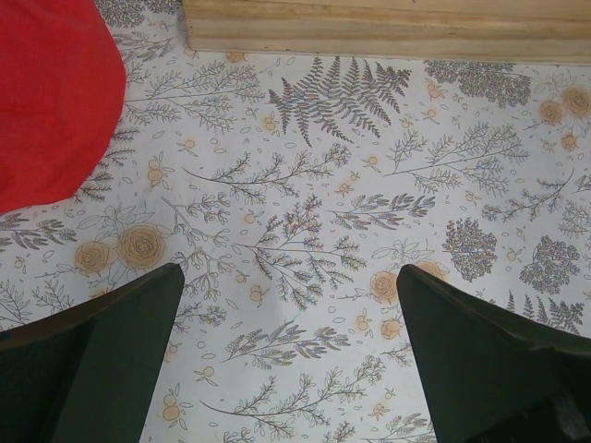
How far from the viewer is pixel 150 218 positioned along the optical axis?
1.028 ft

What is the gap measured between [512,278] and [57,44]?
46.6 centimetres

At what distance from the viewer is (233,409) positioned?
0.965 ft

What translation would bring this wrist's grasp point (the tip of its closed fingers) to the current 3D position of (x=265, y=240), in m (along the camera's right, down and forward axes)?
(-0.025, -0.006, 0.175)

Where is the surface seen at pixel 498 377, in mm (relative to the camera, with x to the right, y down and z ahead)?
(44, 33, 77)

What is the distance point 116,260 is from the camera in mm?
303

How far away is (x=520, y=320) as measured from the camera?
0.09 m

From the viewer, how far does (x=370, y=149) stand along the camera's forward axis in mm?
357

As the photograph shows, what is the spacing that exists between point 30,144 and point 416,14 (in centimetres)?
35.4

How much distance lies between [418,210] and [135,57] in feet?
1.02

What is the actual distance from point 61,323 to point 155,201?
0.808ft

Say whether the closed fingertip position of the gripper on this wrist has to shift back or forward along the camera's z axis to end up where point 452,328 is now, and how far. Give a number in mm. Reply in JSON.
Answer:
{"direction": "back", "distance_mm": 50}

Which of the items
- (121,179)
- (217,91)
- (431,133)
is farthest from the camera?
(431,133)

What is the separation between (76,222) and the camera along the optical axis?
11.93 inches

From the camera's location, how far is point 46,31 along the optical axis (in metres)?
0.30

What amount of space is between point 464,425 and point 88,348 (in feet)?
0.31

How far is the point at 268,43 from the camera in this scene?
0.35 metres

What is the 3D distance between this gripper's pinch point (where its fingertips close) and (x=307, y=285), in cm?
17.7

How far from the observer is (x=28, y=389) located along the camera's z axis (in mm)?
64

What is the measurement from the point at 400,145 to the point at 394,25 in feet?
0.36

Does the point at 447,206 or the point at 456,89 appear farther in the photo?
the point at 456,89

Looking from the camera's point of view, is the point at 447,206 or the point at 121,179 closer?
the point at 121,179

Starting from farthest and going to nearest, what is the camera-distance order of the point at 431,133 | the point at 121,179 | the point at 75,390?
the point at 431,133 > the point at 121,179 > the point at 75,390

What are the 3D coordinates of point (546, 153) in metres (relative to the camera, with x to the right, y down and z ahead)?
(0.272, -0.080, 0.388)

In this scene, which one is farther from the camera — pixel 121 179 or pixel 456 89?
pixel 456 89

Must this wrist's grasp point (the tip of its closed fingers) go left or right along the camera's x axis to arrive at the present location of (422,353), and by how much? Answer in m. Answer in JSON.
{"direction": "right", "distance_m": 0.047}

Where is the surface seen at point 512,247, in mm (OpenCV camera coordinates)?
(218, 22, 360)
